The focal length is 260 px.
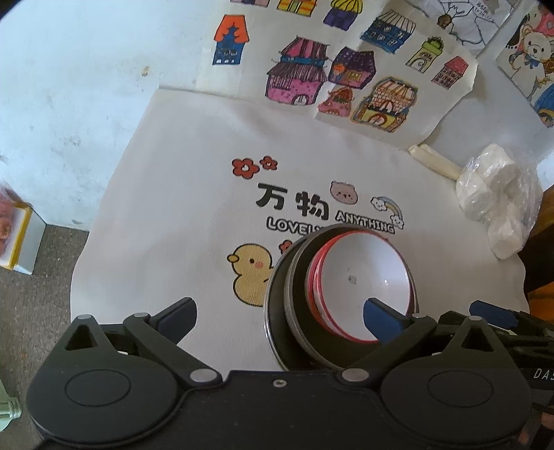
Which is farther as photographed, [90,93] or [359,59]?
[90,93]

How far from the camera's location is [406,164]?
389mm

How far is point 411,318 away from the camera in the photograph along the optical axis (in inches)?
3.75

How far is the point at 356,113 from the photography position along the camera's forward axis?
355 mm

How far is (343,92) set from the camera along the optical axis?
1.062 feet

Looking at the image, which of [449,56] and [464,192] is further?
[464,192]

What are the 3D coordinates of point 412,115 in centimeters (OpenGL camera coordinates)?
(21.4, 19.8, -34.4)

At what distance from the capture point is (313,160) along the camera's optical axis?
32.9 cm

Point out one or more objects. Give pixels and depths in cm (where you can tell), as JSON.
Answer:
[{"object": "small box", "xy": [17, 238]}, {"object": "wider metal-rimmed dark dish", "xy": [273, 311], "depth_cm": 19.7}, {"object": "dark bowl", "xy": [297, 311], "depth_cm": 17.9}, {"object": "white printed cloth", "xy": [194, 207], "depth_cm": 25.5}]

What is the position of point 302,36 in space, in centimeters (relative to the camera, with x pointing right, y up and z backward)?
(2.7, 25.1, -24.9)

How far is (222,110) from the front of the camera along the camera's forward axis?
31.9 centimetres

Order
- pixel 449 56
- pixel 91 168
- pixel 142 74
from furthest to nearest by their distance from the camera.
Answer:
pixel 91 168 → pixel 142 74 → pixel 449 56

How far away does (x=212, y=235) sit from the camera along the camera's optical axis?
0.249 metres

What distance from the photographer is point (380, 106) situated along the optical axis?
0.338 meters

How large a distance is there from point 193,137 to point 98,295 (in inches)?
8.32

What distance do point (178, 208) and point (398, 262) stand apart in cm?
21.7

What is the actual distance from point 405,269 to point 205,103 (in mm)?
323
